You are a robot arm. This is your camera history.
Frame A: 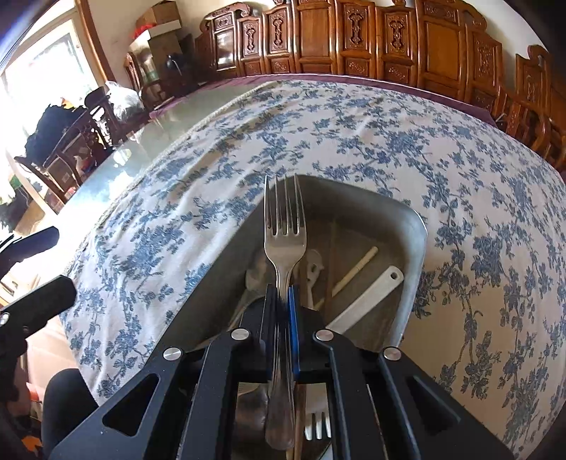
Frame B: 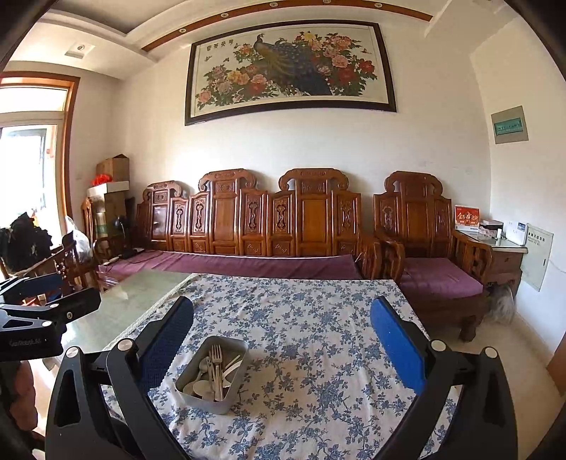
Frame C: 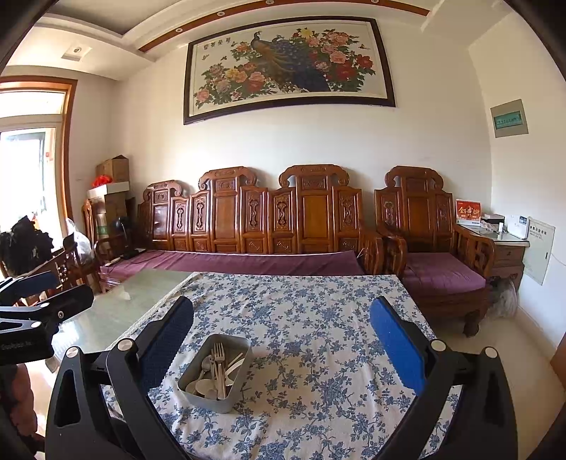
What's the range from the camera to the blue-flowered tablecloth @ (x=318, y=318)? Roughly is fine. Roughly 66 cm from the viewpoint.
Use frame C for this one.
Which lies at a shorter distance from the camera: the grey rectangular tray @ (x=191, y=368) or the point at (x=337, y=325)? That's the grey rectangular tray @ (x=191, y=368).
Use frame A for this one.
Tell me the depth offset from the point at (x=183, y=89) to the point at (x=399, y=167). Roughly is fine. About -103 cm.
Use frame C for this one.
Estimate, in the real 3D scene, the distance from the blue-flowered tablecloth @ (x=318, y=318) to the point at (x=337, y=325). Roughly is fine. approx 7 cm
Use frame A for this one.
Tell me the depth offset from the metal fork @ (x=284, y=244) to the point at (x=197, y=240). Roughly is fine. The point at (x=197, y=240) is farther by 8 cm.
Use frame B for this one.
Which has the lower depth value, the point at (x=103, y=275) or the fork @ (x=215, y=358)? I'd say the fork @ (x=215, y=358).
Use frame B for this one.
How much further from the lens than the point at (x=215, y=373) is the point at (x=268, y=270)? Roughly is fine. By about 93 cm.
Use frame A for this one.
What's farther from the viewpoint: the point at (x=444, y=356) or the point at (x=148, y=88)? Probably the point at (x=148, y=88).
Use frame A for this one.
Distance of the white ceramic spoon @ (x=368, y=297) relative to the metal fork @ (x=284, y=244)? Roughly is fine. They're about 7 cm apart.
